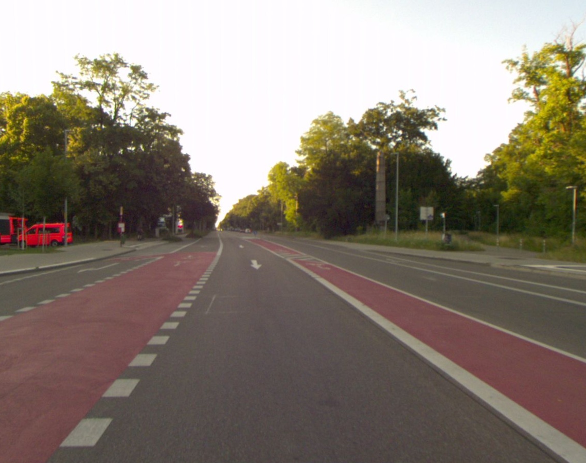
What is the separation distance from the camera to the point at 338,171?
65539 mm

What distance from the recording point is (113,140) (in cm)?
5095

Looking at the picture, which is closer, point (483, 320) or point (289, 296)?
point (483, 320)

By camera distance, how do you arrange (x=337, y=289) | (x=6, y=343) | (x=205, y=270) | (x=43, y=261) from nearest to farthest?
(x=6, y=343), (x=337, y=289), (x=205, y=270), (x=43, y=261)

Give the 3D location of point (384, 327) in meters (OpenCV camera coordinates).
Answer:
(1.45, 1.58, 7.95)

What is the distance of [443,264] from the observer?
2397 centimetres

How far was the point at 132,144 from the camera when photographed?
1964 inches

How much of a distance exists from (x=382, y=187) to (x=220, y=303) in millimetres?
55414

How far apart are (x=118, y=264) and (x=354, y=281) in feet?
40.3

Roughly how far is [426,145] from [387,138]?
17.2 feet

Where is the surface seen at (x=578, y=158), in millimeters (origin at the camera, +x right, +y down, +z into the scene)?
(20016, -5166, 35922)

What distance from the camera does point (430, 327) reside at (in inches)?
317

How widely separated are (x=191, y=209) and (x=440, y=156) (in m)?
37.6

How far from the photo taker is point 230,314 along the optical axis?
29.5 feet

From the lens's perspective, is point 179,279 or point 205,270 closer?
point 179,279

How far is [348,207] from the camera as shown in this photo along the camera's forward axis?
207 ft

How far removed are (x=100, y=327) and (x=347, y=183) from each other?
194 ft

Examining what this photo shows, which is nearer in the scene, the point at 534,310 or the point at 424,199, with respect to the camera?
the point at 534,310

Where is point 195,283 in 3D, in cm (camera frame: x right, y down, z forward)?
(-305, 157, 1396)

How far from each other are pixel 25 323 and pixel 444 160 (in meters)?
61.8

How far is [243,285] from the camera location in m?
13.4

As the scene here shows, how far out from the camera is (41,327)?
7843 millimetres

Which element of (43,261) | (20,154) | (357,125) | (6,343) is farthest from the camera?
(357,125)
